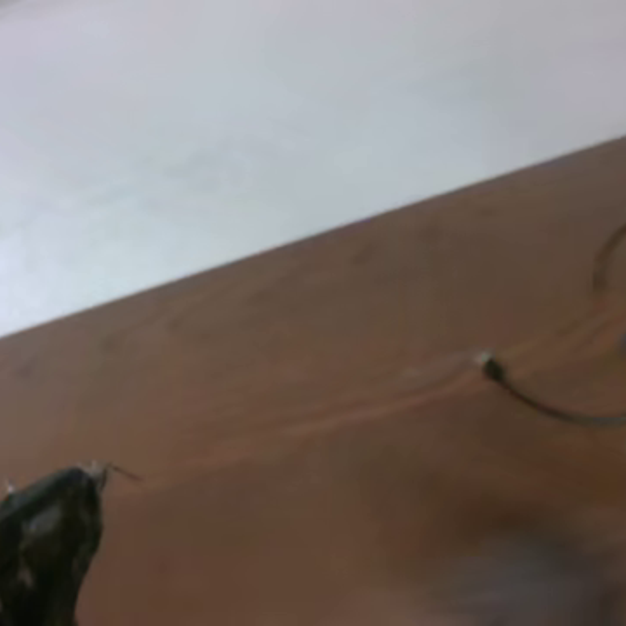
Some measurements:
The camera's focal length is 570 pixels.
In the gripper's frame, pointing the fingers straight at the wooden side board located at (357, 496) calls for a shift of 0.3 in left and 9.6 in down.
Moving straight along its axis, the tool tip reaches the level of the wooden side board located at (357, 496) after 10.5 in.
